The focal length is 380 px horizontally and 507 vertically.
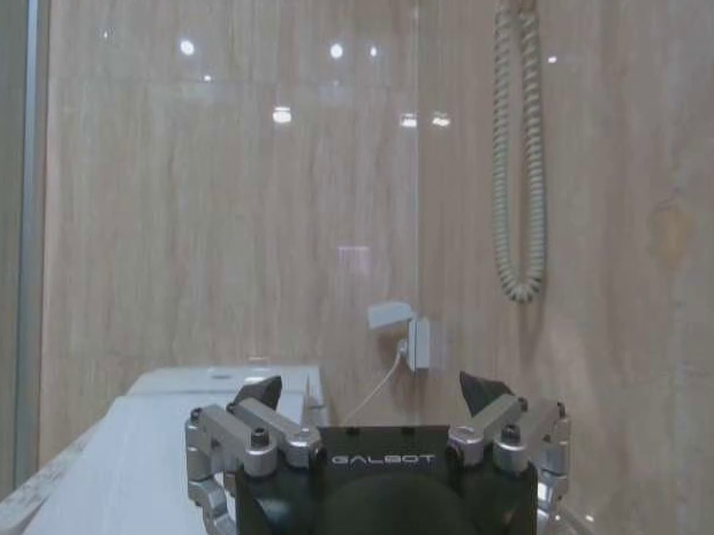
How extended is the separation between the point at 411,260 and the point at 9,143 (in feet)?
3.538

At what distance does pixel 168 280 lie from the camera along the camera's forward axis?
1012mm

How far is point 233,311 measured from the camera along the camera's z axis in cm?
102.5

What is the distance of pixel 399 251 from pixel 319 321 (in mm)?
271

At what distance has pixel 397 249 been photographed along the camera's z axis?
1077 mm

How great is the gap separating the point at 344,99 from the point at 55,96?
779 mm

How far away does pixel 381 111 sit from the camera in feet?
3.581

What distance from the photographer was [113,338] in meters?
0.990

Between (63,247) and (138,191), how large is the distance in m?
0.220

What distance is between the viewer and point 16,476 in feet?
3.127

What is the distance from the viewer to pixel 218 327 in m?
1.019

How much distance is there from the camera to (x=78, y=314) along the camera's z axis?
98.5 cm

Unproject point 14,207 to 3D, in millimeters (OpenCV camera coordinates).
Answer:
(-891, -117, 972)

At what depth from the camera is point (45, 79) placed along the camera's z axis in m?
1.006

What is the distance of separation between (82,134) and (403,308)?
0.944 m

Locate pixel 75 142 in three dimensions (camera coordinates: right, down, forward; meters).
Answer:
(-0.758, -0.253, 1.007)

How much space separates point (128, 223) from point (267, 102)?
1.482 ft

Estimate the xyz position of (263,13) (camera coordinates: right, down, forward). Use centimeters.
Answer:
(-26.7, -54.4, 107.2)
